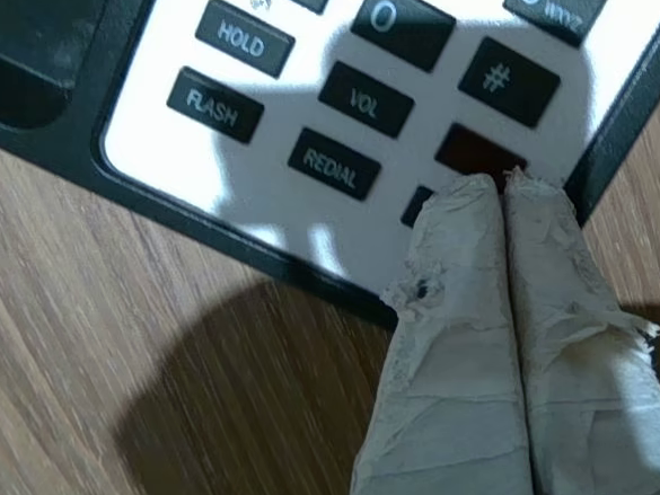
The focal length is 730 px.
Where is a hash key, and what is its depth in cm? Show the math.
Pixel: (508, 81)
Edge pixels: (470, 61), (548, 104)
Apparent size = √((548 - 470)² + (104 - 61)²) = 89 px
Physical size ≈ 1.4 cm
Depth = focal length × physical size / apparent size = 730 × 1.4 / 89 = 11.5 cm
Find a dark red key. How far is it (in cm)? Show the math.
Pixel: (480, 152)
Edge pixels: (444, 141), (504, 171)
Apparent size = √((504 - 444)² + (171 - 141)²) = 67 px
Physical size ≈ 1.1 cm
Depth = focal length × physical size / apparent size = 730 × 1.1 / 67 = 12.0 cm
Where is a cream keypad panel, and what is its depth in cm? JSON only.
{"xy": [433, 26], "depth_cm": 11.7}
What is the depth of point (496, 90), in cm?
11.9
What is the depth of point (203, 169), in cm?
12.4
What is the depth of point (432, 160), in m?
0.124
